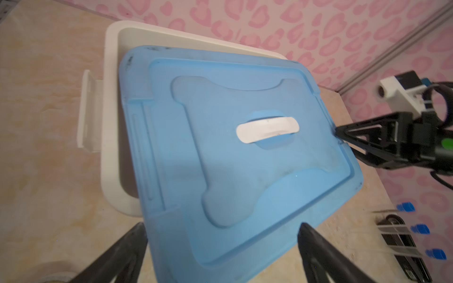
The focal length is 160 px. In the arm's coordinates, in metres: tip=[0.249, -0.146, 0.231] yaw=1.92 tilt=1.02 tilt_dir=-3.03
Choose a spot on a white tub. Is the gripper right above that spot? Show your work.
White tub: at (110, 122)
Spot straight below the gripper: (199, 234)
Error right in the picture ≈ -0.091 m
Error up in the picture ≈ 0.089 m
Picture right, in the arm's axes = (cos(yaw), sin(yaw)) = (cos(1.92), sin(1.92)) = (-0.342, 0.940)
Picture up, in the arm's axes = (-sin(yaw), cos(yaw)) = (-0.940, -0.342)
Move = error right × picture right + error up × picture up = -0.091 × (-0.342, 0.940) + 0.089 × (-0.940, -0.342) = (-0.053, -0.116) m
New position = tip + move = (0.249, -0.146) + (-0.053, -0.116) = (0.196, -0.262) m
Distance to move = √((-0.053)² + (-0.116)²) = 0.128 m
Lined up (within 0.02 m)? 0.128 ≥ 0.02, so no
